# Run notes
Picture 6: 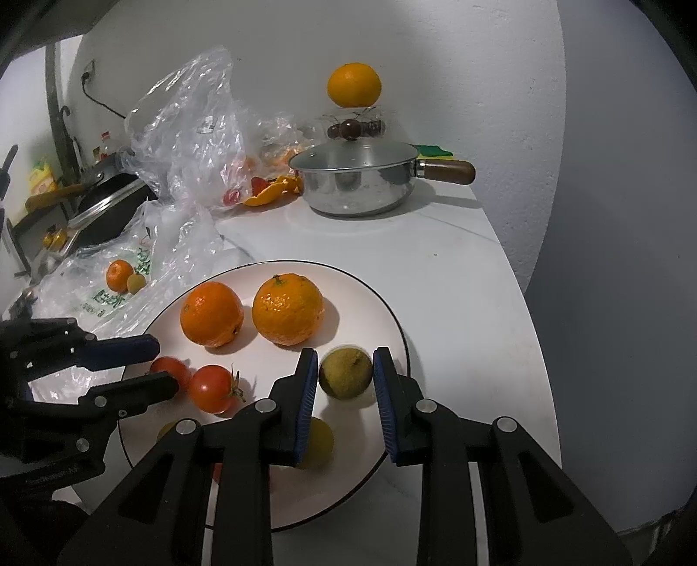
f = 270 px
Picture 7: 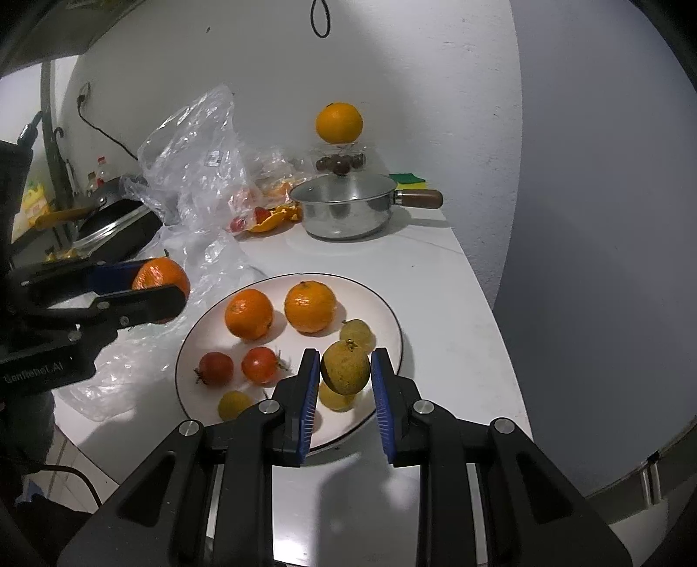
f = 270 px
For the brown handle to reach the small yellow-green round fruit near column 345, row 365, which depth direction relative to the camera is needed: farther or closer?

closer

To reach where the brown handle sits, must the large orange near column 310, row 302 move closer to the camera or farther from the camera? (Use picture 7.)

farther

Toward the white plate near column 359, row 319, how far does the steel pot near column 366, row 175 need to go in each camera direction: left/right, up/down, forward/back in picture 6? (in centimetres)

left: 1.4 centimeters, down: 13.4 centimeters and back: 10.0 centimeters

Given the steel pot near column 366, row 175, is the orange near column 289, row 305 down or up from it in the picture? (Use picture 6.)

down

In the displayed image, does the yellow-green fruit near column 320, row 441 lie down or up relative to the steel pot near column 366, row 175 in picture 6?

down

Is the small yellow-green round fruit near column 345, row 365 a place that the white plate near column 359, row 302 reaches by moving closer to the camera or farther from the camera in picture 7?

closer

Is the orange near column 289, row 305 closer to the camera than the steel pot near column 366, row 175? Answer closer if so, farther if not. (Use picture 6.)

closer

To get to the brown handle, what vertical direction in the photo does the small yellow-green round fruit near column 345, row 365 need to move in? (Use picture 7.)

up

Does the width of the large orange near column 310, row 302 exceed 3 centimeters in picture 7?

yes

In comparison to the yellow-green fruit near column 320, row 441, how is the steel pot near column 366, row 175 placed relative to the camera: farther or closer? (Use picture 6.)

farther

